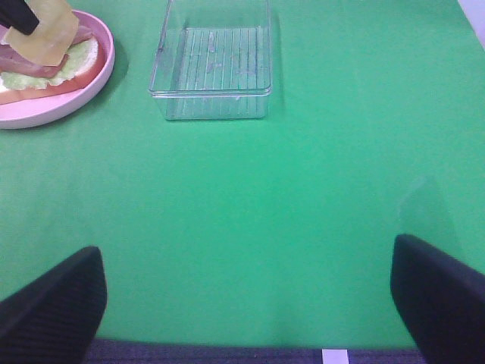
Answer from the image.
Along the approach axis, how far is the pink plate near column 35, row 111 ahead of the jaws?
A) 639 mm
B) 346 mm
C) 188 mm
B
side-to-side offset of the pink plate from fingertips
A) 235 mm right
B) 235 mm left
B
